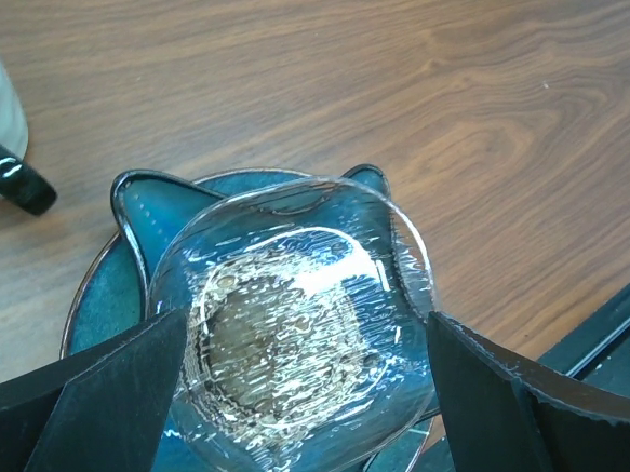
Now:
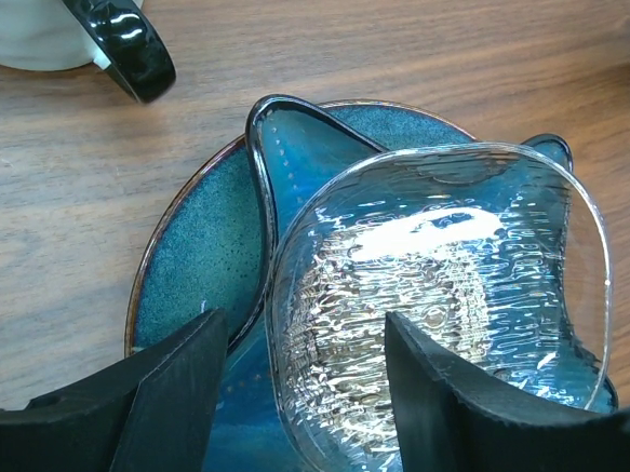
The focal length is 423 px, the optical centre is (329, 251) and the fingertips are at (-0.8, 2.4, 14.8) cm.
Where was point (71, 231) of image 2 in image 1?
[0, 333]
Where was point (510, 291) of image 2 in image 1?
[360, 290]
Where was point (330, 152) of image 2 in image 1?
[190, 208]
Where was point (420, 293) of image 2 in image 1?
[289, 306]
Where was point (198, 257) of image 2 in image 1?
[113, 325]
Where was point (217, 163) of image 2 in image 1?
[113, 247]
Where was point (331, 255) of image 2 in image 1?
[206, 289]
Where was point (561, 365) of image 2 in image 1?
[414, 342]
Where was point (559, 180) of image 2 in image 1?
[370, 197]
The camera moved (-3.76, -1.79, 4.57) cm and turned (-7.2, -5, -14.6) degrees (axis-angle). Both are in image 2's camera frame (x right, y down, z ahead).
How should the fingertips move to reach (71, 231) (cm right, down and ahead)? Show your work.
Same point in image 1: (0, 333)
Lens distortion: small
Corrected for the turn = (0, 333) rotated by (7.2, 5, 14.6) degrees = (54, 201)
Parallax in y = 201 - 231 = -30 px
Pixels from centre = 201 - 251 = -50 px
Depth = (focal length * move down - pixels from centre * move ahead) / parallax = (423 * (-1.79) - (-50) * 4.57) / (-30) = (-757.17 - (-228.5)) / (-30) = -528.67 / (-30) = 17.6 cm
Right of the camera = (x - centre x) * depth / focal length = (71 - 329) * 17.6 / 423 = -10.7 cm
Down from the camera = (y - centre y) * depth / focal length = (231 - 251) * 17.6 / 423 = -0.8 cm
Offset = (right, down, depth) - fingertips = (-10.7, -0.8, 17.6) - (-0.8, 2.4, 14.8) = (-9.9, -3.2, 2.8) cm
Between the fingers? no
